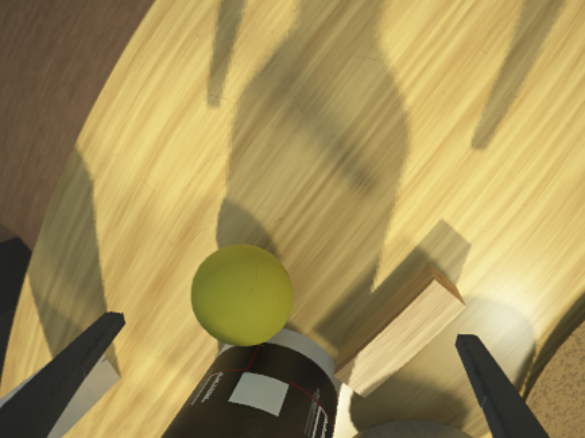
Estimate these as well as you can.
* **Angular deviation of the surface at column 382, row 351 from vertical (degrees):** 90 deg
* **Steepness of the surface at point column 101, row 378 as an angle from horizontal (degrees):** 90 deg
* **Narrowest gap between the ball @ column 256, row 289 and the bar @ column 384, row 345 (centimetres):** 3.2 centimeters
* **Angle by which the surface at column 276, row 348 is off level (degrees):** 89 deg
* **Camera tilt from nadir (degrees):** 18 deg
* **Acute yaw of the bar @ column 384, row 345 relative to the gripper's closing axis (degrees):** 53 deg
